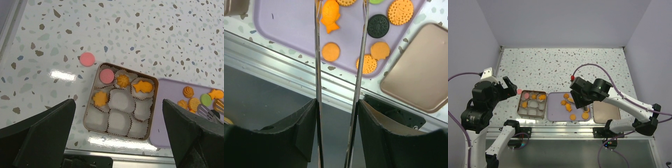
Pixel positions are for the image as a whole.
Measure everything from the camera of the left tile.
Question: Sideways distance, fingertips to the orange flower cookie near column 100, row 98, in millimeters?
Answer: left by 65

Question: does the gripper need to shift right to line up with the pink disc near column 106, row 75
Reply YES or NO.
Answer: NO

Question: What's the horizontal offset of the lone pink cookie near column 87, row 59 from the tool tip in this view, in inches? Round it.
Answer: left by 4

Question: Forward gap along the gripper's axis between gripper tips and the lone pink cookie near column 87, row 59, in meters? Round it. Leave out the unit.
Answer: 0.26

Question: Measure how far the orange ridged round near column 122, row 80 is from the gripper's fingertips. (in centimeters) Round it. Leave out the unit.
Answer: 31

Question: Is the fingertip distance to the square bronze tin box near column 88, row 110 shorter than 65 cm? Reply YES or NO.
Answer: YES

